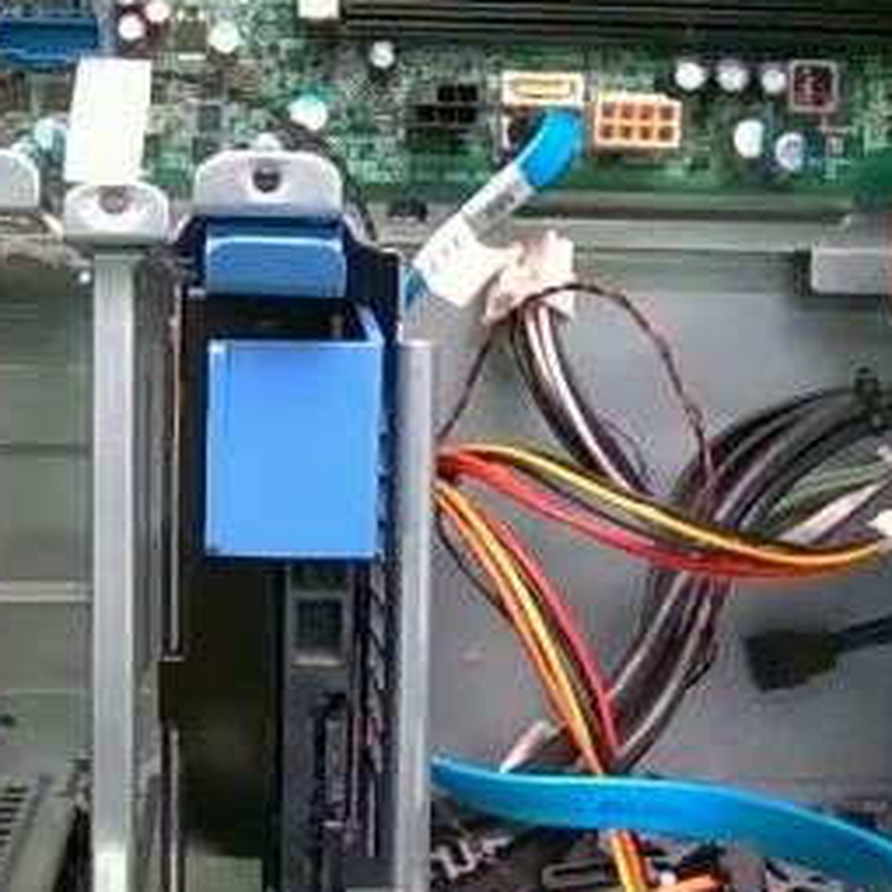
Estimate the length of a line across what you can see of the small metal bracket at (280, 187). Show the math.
Real size ≈ 1.7 cm
Edges: (194, 187), (341, 187)
Apparent size = 341 − 194 = 147 px
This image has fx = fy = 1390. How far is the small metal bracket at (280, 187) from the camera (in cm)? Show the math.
Distance = focal length × real size ÷ apparent size = 1390 × 1.7 ÷ 147 = 16.1 cm
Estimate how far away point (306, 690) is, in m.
0.17
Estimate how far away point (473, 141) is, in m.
0.30
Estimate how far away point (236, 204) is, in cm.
16.2
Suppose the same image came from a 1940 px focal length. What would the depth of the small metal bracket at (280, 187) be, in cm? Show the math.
Distance = focal length × real size ÷ apparent size = 1940 × 1.7 ÷ 147 = 22.4 cm
